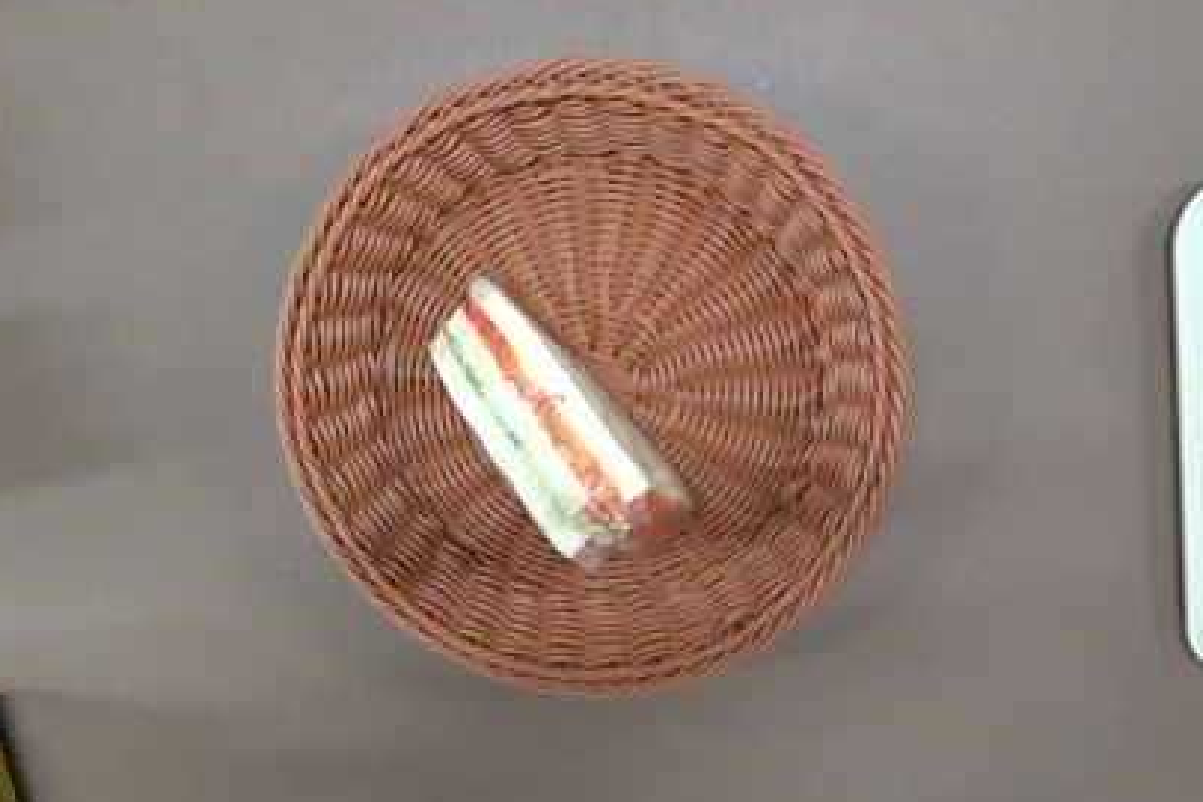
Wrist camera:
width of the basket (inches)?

Approximately 11.3 inches.

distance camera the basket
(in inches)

Approximately 21.7 inches.

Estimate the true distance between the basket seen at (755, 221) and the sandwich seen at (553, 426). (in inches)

Approximately 5.9 inches.

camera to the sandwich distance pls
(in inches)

Approximately 19.3 inches.

